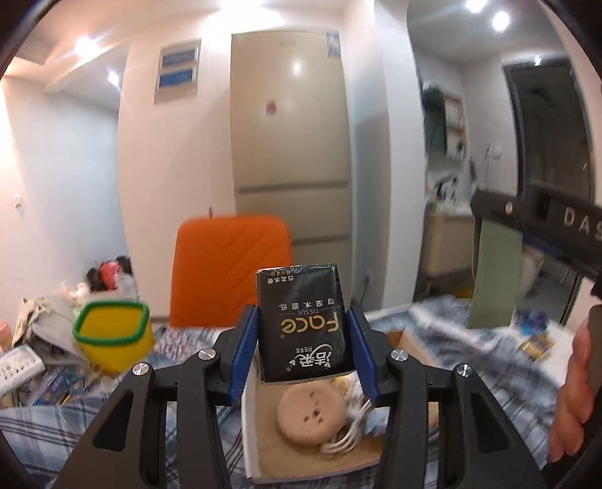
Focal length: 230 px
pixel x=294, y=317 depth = 4.3 in.
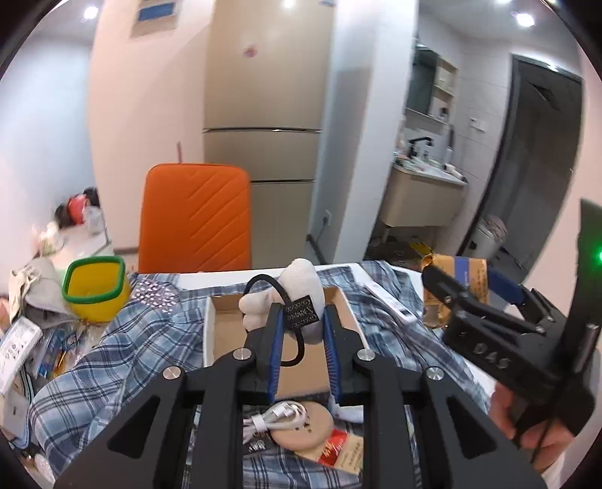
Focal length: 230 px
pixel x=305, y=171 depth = 41.3 in.
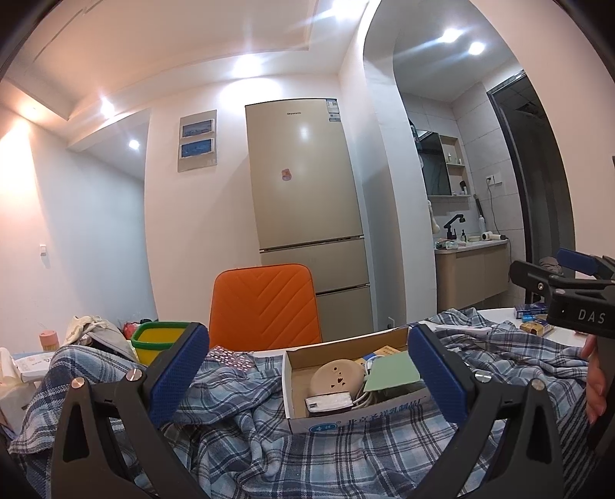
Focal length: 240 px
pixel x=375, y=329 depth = 68.0 in.
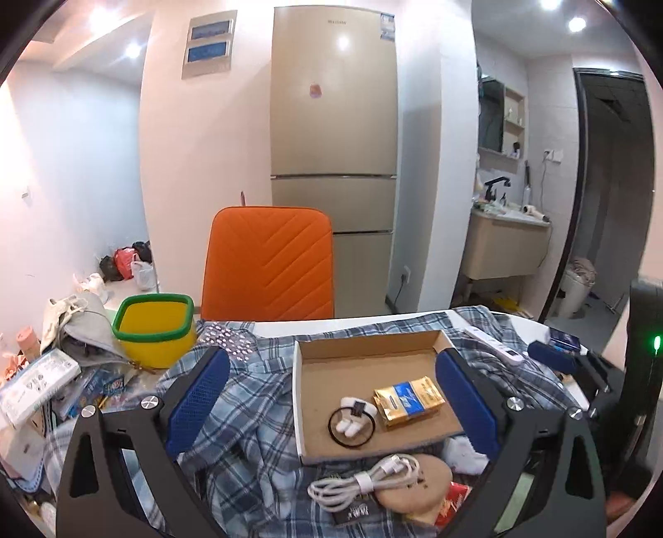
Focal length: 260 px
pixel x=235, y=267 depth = 25.9 in.
